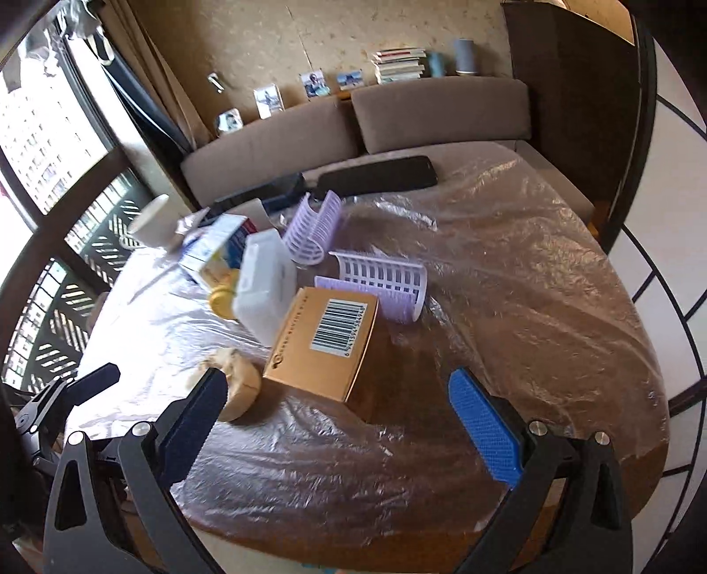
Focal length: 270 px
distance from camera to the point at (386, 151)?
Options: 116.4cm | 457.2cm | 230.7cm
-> 116.4cm
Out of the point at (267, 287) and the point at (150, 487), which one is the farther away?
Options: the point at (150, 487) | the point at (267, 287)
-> the point at (267, 287)
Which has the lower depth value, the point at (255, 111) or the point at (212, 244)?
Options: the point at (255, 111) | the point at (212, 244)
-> the point at (212, 244)
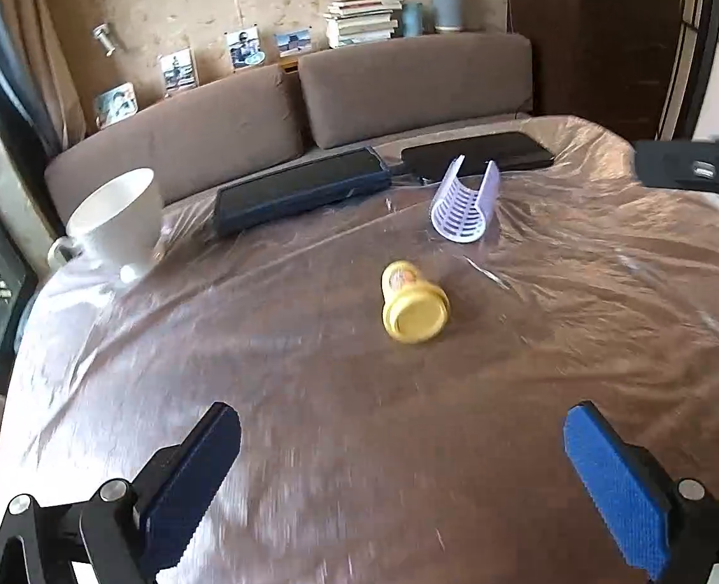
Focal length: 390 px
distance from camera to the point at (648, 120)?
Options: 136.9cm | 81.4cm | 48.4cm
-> 136.9cm
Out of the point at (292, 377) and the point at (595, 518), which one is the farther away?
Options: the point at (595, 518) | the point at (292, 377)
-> the point at (292, 377)
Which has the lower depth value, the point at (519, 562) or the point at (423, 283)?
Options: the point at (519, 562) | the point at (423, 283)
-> the point at (519, 562)
